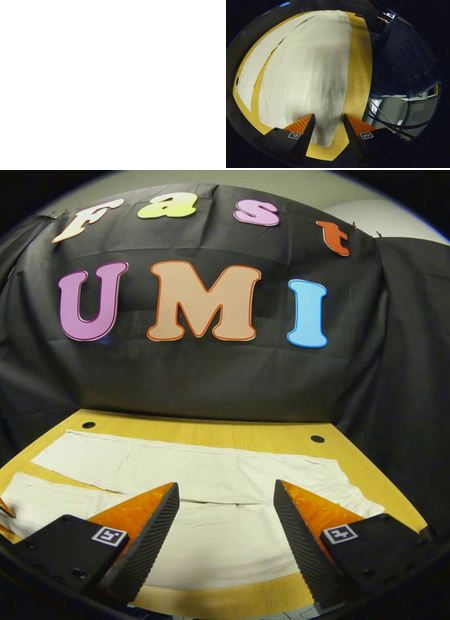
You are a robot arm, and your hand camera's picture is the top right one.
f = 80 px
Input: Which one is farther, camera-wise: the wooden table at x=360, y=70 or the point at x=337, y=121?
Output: the wooden table at x=360, y=70
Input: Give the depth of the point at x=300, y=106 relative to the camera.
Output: 0.133 metres
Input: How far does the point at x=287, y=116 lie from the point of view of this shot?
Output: 0.122 metres
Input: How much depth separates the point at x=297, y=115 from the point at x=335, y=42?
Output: 0.056 metres
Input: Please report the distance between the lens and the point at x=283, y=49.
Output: 0.165 metres
